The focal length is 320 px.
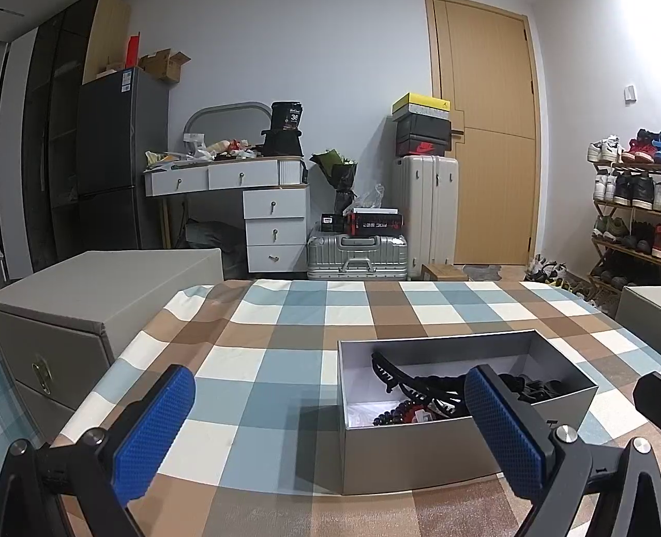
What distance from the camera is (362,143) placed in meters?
2.000

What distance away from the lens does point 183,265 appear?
1.677 feet

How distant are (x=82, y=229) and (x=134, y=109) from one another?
87.5 cm

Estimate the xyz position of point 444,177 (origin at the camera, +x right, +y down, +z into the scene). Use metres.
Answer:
(0.600, -0.483, 1.567)

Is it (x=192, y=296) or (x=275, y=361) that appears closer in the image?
(x=275, y=361)

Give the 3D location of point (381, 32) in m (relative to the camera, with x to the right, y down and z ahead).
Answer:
(0.359, -1.656, 1.760)

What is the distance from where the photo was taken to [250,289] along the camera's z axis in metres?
0.505

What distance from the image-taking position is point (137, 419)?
67mm

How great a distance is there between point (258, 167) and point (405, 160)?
791 millimetres

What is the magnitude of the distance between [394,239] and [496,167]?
1.239 metres

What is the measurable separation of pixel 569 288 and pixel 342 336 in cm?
165.0

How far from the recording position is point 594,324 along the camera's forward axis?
0.365 metres

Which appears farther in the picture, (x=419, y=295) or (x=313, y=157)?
(x=313, y=157)

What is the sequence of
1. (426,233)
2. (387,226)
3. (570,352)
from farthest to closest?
(426,233), (387,226), (570,352)

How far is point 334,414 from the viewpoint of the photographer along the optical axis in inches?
9.60

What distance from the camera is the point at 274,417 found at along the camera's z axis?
0.238m

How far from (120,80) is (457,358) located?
7.104 feet

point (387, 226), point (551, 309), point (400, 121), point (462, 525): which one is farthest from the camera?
point (400, 121)

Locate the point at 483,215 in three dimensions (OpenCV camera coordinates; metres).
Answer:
(1.129, -0.393, 2.139)

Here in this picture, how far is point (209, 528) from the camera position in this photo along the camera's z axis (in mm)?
131

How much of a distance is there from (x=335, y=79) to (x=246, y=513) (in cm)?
223.0

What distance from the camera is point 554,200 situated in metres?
1.948

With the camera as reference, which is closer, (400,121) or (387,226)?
(387,226)
